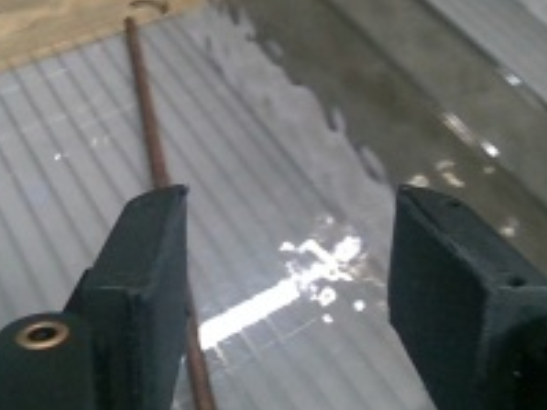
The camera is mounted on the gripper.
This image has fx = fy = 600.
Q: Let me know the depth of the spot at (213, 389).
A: 19.0 centimetres, roughly.
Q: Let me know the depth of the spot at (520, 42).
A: 31.7 centimetres, roughly.
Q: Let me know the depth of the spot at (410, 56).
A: 20.8 centimetres, roughly.
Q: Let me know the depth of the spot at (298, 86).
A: 22.1 centimetres, roughly.
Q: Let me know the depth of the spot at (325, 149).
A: 22.4 centimetres, roughly.
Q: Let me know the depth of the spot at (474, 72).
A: 19.0 centimetres, roughly.
